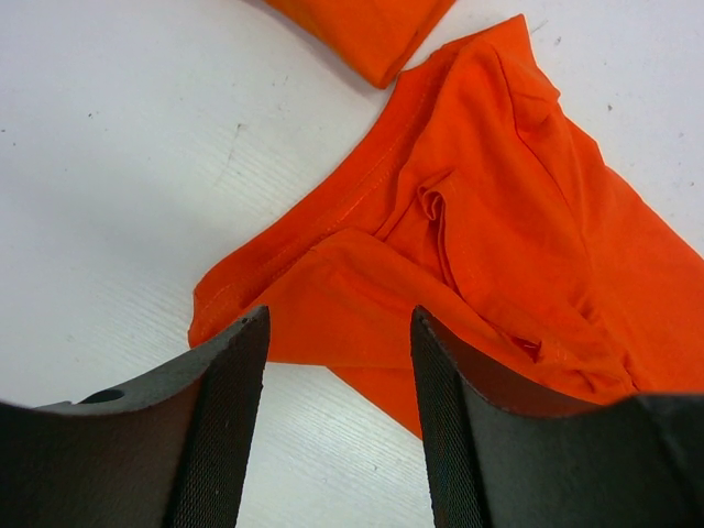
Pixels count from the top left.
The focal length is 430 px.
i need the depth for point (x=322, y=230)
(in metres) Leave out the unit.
0.253
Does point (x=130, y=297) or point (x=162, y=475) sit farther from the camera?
point (x=130, y=297)
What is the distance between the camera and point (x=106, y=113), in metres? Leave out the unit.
0.249
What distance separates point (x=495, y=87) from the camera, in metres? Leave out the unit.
0.241
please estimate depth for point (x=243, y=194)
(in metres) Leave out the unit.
0.257
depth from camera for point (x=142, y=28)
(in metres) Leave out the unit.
0.251
